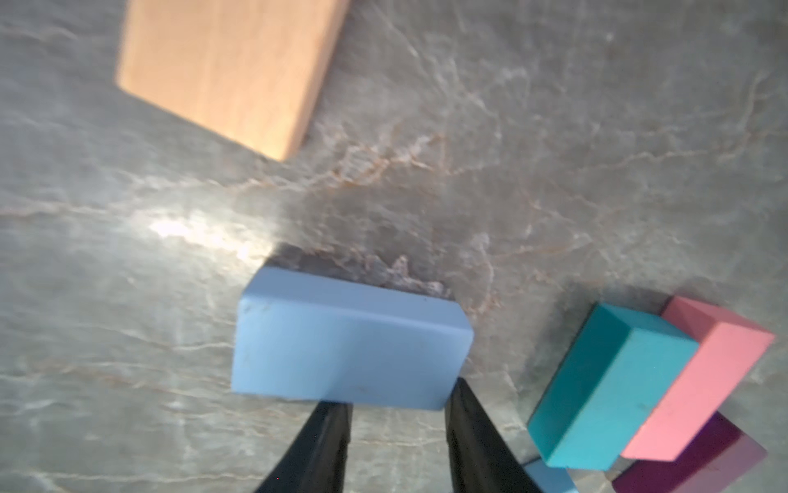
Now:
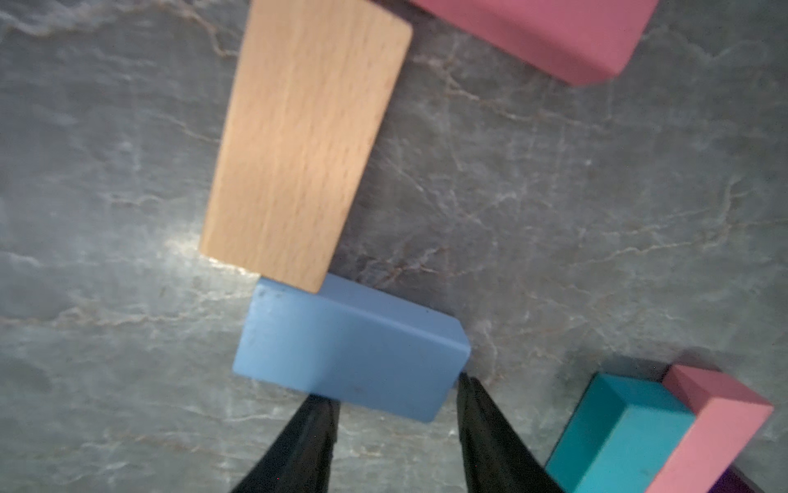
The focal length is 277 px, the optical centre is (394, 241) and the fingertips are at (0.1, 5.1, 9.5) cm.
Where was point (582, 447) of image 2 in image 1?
[577, 385]
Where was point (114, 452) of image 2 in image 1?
[35, 387]
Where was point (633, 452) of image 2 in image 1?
[633, 383]
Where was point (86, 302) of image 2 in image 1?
out of view
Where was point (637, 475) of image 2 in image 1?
[634, 411]
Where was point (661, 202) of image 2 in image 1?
[682, 98]
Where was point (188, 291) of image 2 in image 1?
[119, 173]
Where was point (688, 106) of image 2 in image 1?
out of view
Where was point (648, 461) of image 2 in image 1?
[647, 394]
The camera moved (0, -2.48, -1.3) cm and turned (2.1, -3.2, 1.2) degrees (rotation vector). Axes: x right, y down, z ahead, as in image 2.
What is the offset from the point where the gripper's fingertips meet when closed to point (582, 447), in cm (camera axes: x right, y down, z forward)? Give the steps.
Match in image 1: (577, 385)
Lens distortion: small
With the camera's turn undone = (577, 385) rotated by (-2.1, 3.2, -1.2) degrees = (608, 400)
Disparity in y = 400 - 447 = -47 px
Pixels from centre = 400 - 241 = 159 px
Depth = (focal length * move down - pixels from centre * move ahead) / disparity = (277 * (-2.48) - 159 * (-1.3)) / (-47) = (-686.96 - (-206.7)) / (-47) = -480.26 / (-47) = 10.2 cm
Right of the camera: about 6.9 cm
Down from the camera: about 7.1 cm
From the fingertips = (right, down, depth) - fingertips = (6.9, 7.1, 10.2) - (0.1, 5.1, 9.5) = (6.8, 2.0, 0.7) cm
Between the fingers? no
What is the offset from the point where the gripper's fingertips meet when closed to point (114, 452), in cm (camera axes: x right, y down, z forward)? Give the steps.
Match in image 1: (35, 387)
Lens distortion: small, but non-square pixels can throw off triangulation
Depth: about 9.8 cm
Right of the camera: about -10.0 cm
Down from the camera: about 7.0 cm
From the fingertips = (right, down, depth) - fingertips = (-10.0, 7.0, 9.8) - (0.1, 5.1, 9.5) = (-10.1, 1.9, 0.3) cm
Between the fingers? no
